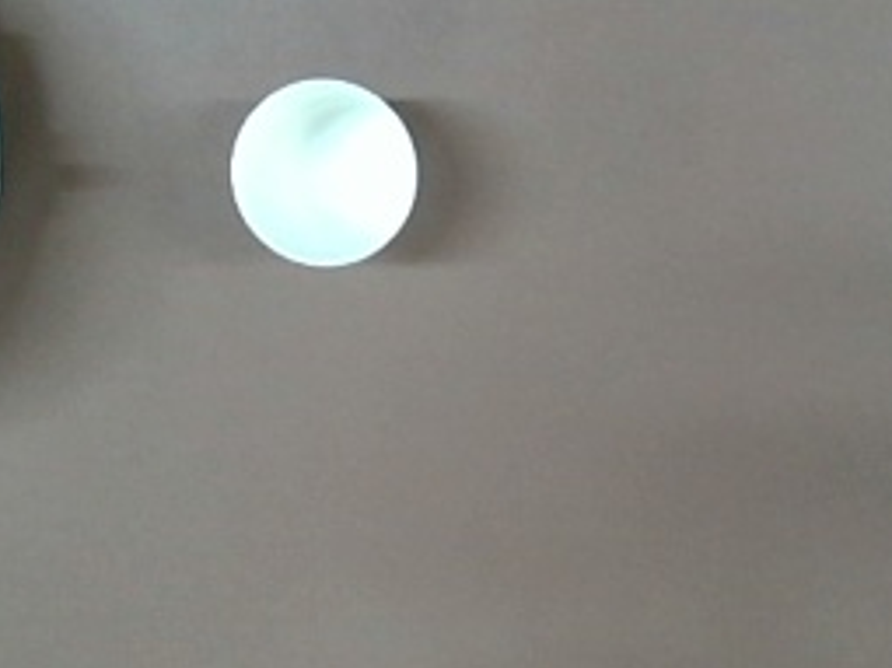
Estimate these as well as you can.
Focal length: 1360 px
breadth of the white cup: 7.5cm
